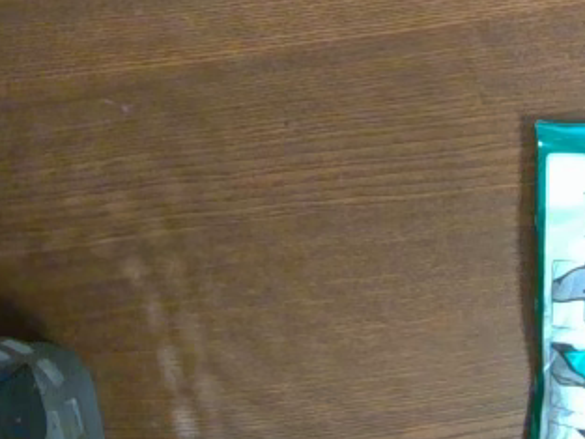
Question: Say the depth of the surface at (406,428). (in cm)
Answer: 37.3 centimetres

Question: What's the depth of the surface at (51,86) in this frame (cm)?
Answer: 40.3 centimetres

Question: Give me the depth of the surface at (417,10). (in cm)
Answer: 36.6 centimetres

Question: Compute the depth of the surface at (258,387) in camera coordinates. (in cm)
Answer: 38.7 centimetres

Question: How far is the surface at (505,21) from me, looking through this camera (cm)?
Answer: 35.7 centimetres

